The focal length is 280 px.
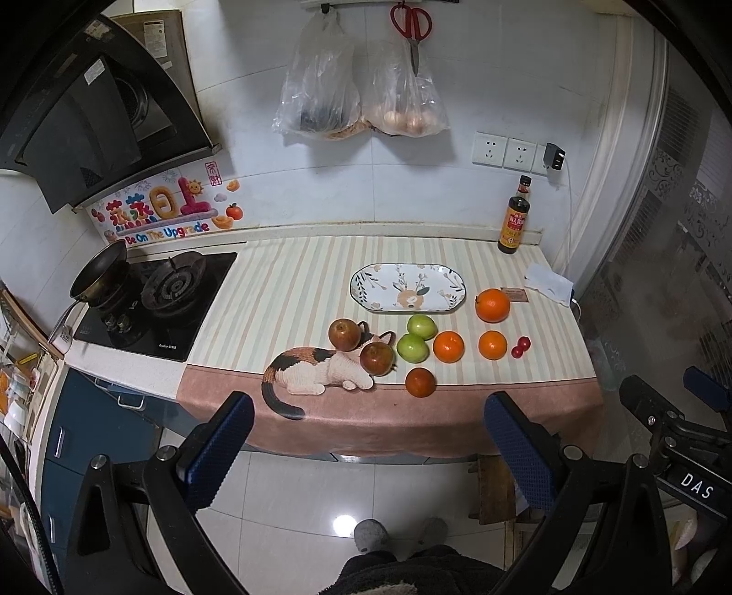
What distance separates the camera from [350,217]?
2.617 ft

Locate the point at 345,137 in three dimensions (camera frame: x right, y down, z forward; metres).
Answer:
(-0.052, -0.405, 0.565)

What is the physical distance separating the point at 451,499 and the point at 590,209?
118.2 cm

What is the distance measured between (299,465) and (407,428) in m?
0.864

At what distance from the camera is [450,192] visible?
0.706 m

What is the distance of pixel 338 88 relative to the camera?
1.414 ft

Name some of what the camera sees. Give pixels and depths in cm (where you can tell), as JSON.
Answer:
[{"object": "pan", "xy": [98, 274]}, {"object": "oval patterned plate", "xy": [451, 277], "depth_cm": 67.8}, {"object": "soy sauce bottle", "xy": [514, 219], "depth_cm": 67.4}]

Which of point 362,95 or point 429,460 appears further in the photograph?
point 429,460

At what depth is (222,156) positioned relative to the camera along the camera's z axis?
2.059 ft

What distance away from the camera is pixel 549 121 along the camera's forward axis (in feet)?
1.589

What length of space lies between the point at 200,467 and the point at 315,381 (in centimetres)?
48.4

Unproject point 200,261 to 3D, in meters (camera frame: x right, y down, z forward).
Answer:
(-0.500, -0.149, 0.726)

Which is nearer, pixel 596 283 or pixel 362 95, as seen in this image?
pixel 362 95

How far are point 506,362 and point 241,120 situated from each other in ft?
2.826

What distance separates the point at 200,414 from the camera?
20.98 inches

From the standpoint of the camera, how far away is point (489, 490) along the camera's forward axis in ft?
2.810

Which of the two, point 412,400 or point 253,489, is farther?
point 253,489

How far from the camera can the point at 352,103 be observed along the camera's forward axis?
0.484 m
